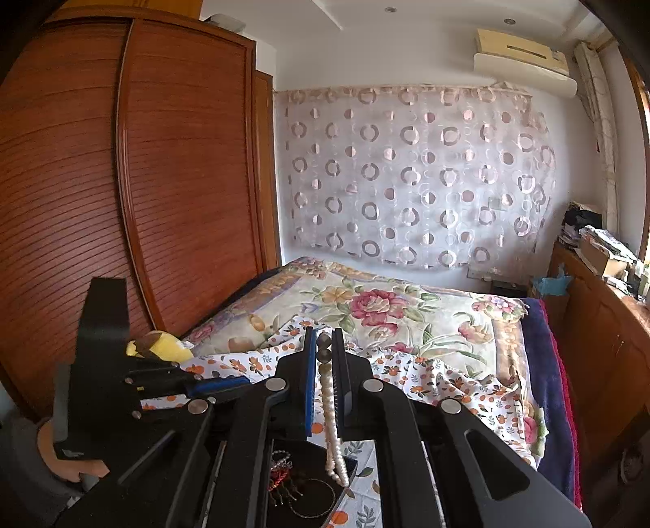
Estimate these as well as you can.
- How far from the flowered bedsheet seen at (439, 374) is the dark tray seen at (310, 466)? A rough figure will do.
- 60cm
- depth from camera for the point at (289, 227)
A rough figure will do.
- 235cm
- Find the depth of the dark tray seen at (310, 466). A rough figure will do.
- 26cm
- Q: distance between the point at (303, 387) and the point at (345, 206)? A rough figure will do.
- 207cm
- What is the direct line distance between the point at (332, 319) and the point at (510, 395)? A rough figure will do.
- 76cm
